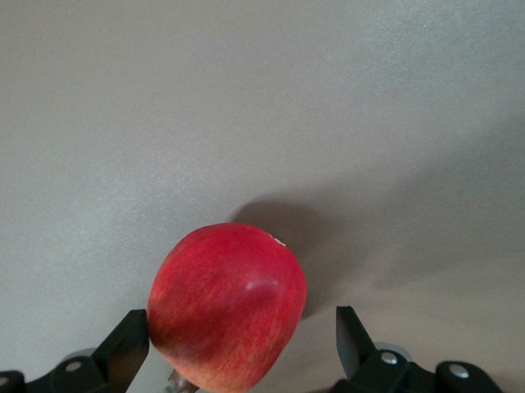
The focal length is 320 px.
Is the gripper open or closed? Open
From the wrist cam's point of view, where is the apple near (225, 303) relative to the gripper's aim, horizontally and vertically? No need to be exact. Left: 1 cm, then up: 2 cm.
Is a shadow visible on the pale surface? Yes, it is
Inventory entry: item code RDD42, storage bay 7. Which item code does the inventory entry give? RDD42
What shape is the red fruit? It is roundish, narrowing a little toward one end.
